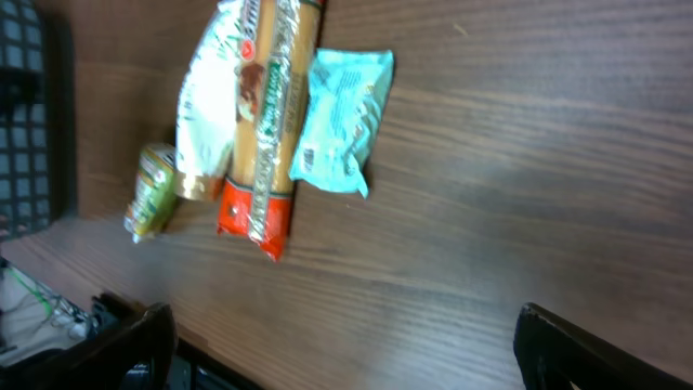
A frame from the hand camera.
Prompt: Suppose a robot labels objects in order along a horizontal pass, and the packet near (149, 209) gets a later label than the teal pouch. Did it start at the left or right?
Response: right

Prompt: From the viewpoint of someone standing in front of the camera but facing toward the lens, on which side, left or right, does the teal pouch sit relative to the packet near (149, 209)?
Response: left

